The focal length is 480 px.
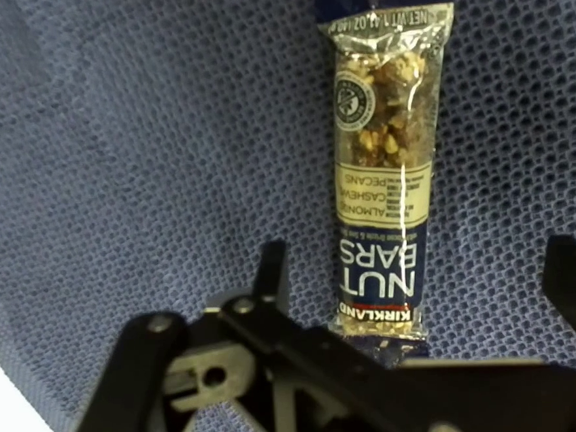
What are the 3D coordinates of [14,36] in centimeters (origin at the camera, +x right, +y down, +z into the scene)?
(-11.3, -7.4, 20.5)

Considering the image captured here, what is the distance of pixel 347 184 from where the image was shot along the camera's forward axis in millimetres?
179

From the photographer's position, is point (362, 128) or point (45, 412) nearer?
point (362, 128)

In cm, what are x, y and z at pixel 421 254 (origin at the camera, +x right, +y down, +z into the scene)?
(5.4, 1.5, 18.8)

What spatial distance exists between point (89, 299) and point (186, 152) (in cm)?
10.8

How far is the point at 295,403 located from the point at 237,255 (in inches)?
5.20

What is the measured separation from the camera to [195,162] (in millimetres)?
210

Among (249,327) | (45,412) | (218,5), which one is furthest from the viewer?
(45,412)

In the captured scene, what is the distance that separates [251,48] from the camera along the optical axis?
0.182 metres

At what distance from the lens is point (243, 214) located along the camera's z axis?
214mm

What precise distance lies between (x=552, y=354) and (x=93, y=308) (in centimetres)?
22.7

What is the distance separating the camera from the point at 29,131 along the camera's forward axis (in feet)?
0.738

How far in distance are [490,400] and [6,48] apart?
0.736ft

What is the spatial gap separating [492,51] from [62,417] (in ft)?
1.034

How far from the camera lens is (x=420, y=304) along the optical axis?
0.203 metres

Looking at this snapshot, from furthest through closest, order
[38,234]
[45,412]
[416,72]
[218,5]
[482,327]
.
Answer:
[45,412] > [38,234] > [482,327] > [218,5] > [416,72]

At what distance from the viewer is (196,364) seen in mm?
105

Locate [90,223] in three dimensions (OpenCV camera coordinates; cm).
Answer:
(-9.5, 0.3, 24.0)

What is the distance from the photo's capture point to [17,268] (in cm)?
26.5

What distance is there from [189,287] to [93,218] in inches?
2.21

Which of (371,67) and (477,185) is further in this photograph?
(477,185)

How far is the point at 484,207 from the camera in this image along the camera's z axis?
184mm

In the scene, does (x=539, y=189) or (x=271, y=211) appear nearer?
(x=539, y=189)
